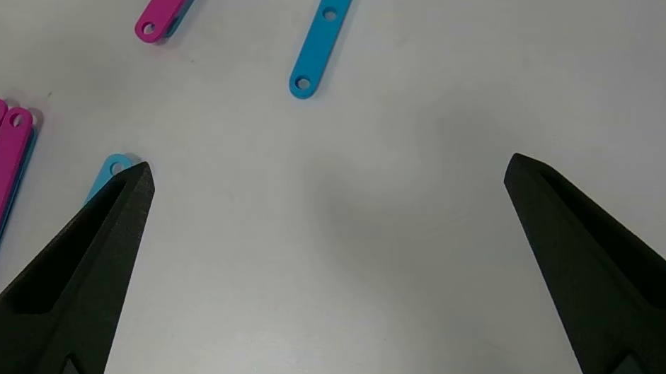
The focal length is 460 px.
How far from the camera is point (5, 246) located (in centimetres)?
28.7

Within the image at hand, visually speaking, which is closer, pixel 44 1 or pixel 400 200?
pixel 400 200

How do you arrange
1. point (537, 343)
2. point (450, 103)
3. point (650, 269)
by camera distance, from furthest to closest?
point (450, 103) > point (537, 343) > point (650, 269)

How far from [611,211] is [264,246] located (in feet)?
0.675

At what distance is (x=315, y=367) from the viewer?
0.878 feet

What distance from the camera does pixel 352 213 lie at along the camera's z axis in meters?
0.284

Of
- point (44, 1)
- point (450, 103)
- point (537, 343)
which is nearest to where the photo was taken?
point (537, 343)

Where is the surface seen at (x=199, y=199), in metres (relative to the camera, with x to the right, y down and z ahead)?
(-0.086, 0.008, 0.289)

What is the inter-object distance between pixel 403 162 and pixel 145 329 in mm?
190

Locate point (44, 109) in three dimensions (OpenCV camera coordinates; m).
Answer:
(-0.201, -0.054, 0.304)

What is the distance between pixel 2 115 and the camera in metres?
0.292

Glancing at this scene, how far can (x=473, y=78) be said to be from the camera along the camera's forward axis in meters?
0.299

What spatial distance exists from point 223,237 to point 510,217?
0.174m

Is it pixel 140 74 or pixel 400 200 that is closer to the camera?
pixel 400 200

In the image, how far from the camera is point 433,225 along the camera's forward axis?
28.2cm

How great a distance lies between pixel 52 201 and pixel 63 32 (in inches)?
4.87

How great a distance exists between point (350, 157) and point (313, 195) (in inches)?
1.31

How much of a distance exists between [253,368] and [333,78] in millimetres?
187

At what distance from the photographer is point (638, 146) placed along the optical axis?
0.288 meters

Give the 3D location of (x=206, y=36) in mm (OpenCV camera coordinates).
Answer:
(-87, -103, 310)

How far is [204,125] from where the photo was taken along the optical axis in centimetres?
29.8

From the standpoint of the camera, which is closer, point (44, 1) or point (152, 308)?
point (152, 308)

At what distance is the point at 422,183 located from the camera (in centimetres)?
28.7
